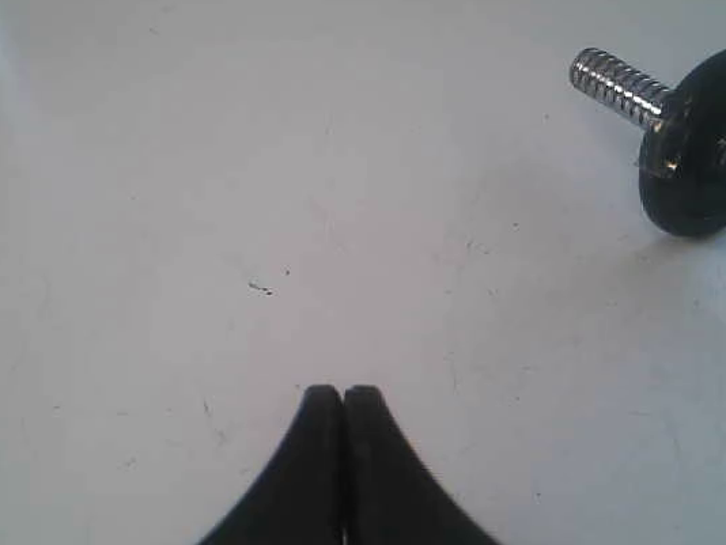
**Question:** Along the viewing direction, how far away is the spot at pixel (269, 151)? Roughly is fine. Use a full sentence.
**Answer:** From the look of it, the spot at pixel (269, 151) is 0.40 meters from the camera.

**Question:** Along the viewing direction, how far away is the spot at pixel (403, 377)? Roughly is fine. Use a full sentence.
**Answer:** From the look of it, the spot at pixel (403, 377) is 0.27 meters from the camera.

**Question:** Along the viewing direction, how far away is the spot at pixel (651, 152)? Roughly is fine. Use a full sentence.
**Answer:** From the look of it, the spot at pixel (651, 152) is 0.29 meters from the camera.

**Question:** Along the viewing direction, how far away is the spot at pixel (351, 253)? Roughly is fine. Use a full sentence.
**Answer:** From the look of it, the spot at pixel (351, 253) is 0.33 meters from the camera.

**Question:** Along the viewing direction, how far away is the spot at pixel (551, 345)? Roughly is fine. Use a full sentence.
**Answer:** From the look of it, the spot at pixel (551, 345) is 0.28 meters from the camera.

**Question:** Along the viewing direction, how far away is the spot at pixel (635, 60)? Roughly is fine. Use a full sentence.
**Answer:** From the look of it, the spot at pixel (635, 60) is 0.48 meters from the camera.

